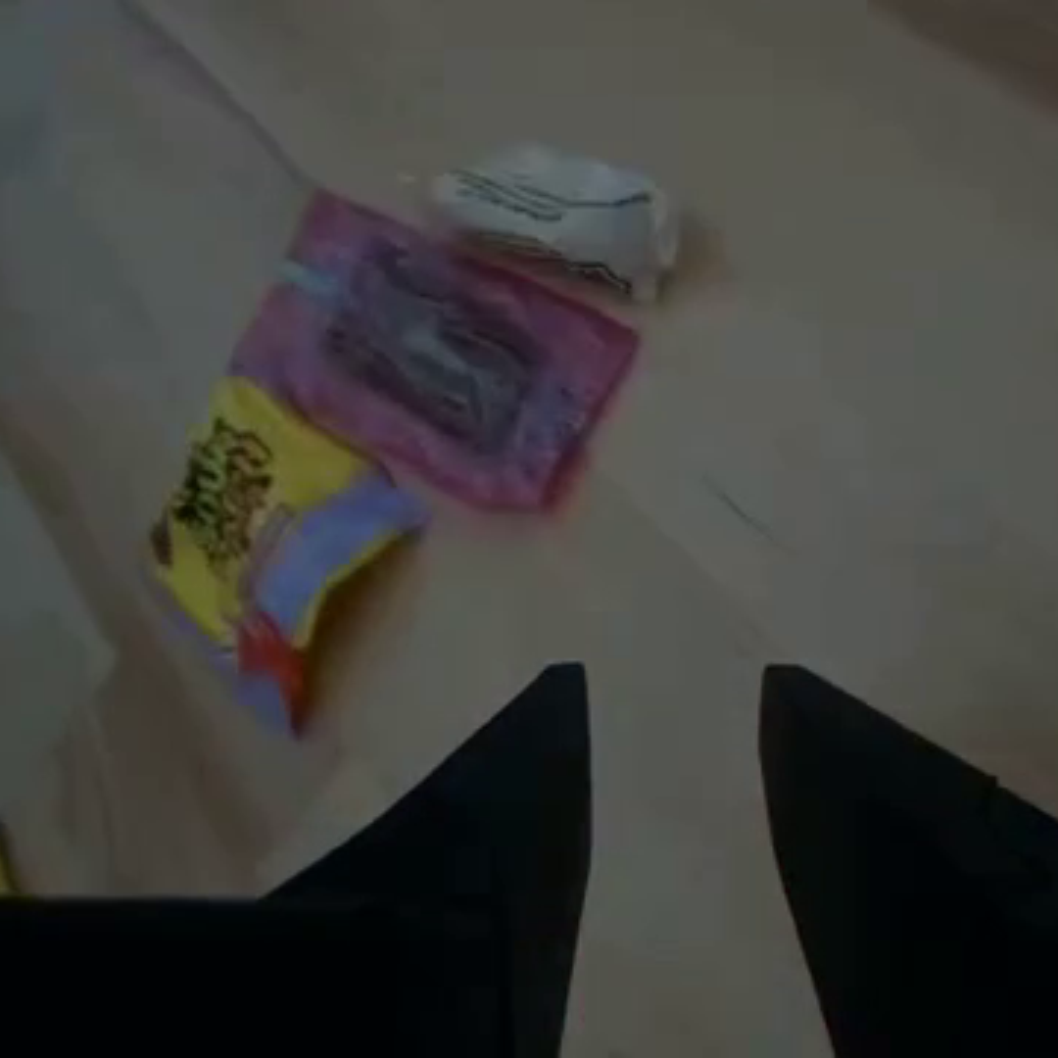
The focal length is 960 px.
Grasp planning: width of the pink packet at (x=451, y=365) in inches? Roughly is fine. 2 inches
